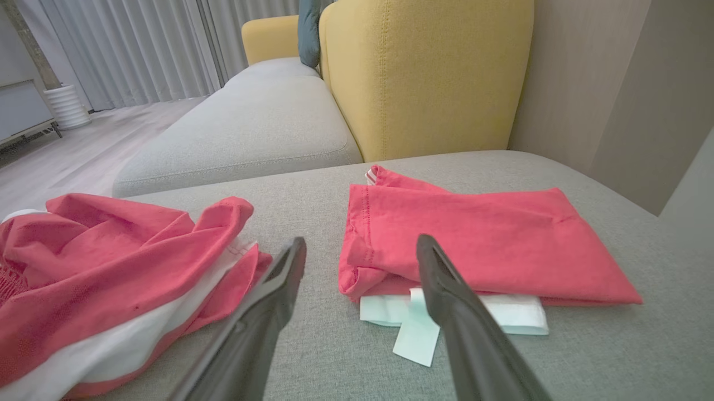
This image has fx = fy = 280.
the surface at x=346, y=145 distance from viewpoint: 0.64m.
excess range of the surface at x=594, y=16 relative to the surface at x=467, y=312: 0.32m.
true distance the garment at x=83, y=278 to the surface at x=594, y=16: 0.67m.
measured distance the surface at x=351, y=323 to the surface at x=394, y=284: 0.04m.
